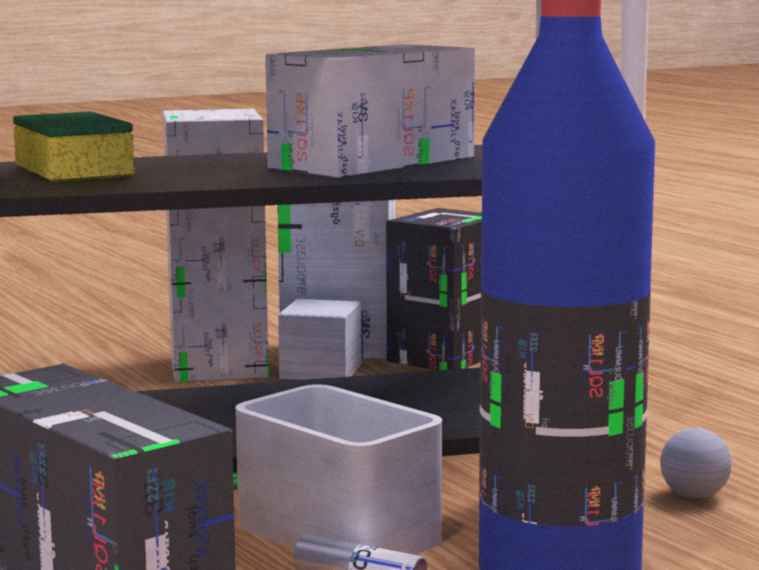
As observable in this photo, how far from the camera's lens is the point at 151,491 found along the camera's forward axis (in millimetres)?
742

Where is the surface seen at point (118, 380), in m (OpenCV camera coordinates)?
(-0.204, 0.074, 1.220)

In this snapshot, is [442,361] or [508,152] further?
[442,361]

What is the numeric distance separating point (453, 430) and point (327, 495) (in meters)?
0.22

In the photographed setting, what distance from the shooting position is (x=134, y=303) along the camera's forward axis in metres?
1.48

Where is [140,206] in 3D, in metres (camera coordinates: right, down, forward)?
(-0.146, -0.048, 0.954)

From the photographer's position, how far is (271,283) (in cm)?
156.7

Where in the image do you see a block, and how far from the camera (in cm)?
(319,339), 120.4 cm

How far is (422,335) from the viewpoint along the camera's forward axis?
4.083ft

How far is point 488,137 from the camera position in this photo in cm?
79.1

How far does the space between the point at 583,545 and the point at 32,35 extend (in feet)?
8.95

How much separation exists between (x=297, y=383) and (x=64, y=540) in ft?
1.34

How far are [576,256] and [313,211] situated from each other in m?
0.51

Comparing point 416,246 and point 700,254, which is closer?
point 416,246

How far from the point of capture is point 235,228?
1.20 m

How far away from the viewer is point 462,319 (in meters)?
1.24

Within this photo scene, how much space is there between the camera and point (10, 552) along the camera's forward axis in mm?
824

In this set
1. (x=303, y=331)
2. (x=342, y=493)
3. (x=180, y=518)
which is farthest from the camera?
(x=303, y=331)
